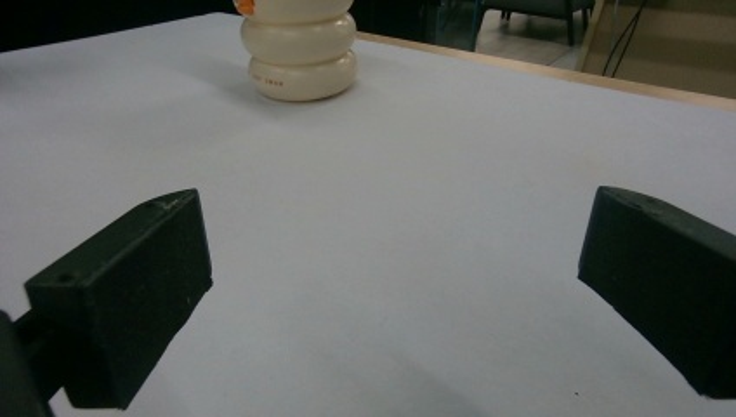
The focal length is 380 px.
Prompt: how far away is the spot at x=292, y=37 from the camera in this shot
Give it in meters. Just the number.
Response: 0.303

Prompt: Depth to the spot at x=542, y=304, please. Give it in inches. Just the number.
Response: 6.4

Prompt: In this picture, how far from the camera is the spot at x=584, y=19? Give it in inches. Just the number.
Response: 122.2

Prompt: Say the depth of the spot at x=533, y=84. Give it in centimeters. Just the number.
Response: 36.9

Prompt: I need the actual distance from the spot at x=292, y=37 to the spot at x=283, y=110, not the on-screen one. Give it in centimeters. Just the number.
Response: 6.0

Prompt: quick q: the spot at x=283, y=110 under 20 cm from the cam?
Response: Nope.

